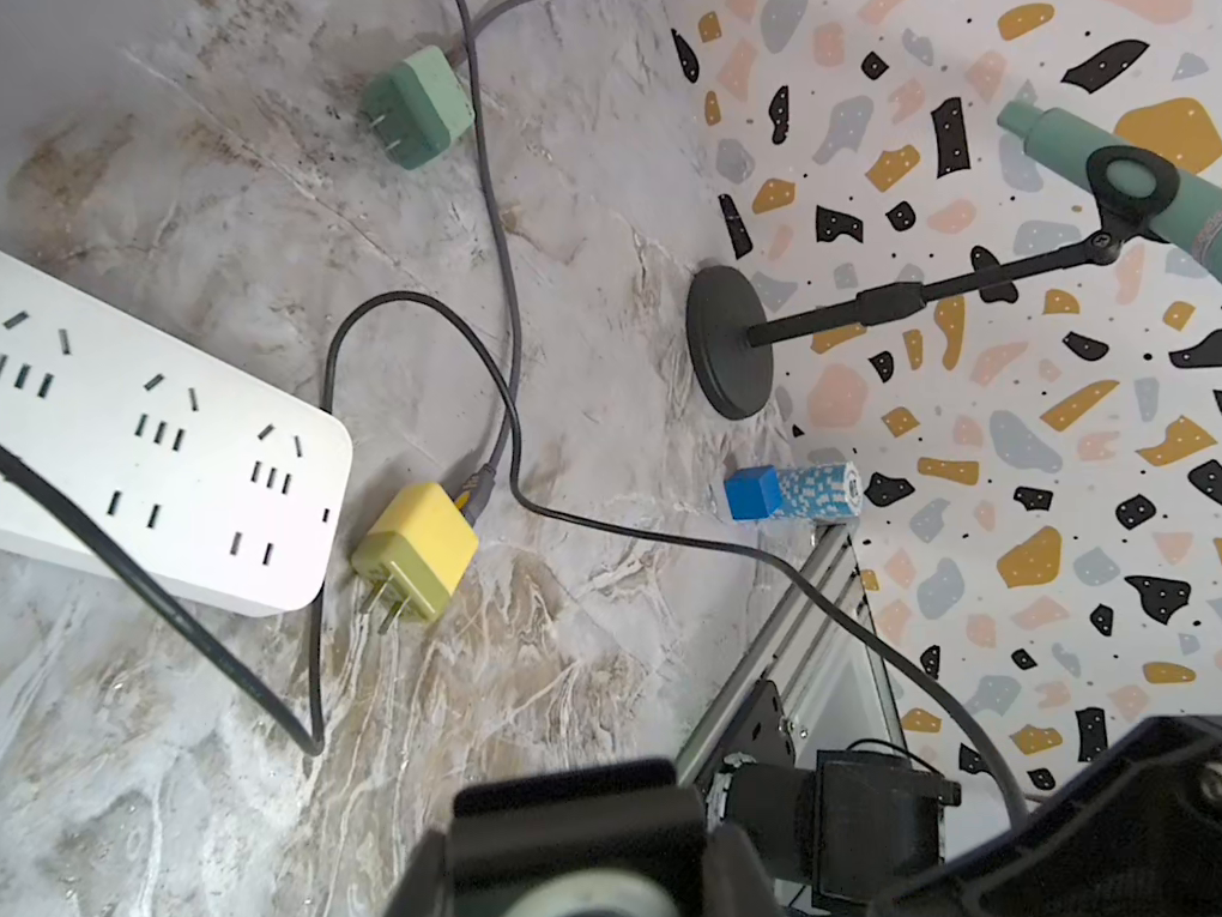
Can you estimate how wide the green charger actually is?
The width across the green charger works out to 5 centimeters.
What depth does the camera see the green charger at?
The camera sees the green charger at a depth of 39 centimeters.
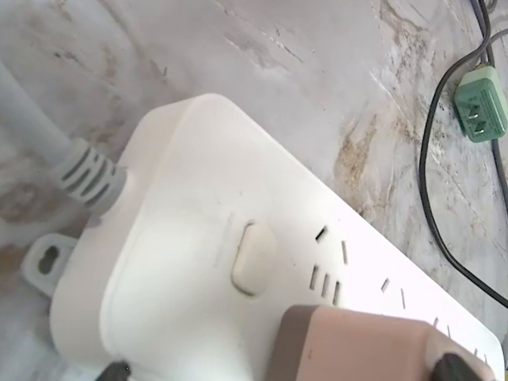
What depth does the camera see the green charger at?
The camera sees the green charger at a depth of 31 centimeters.
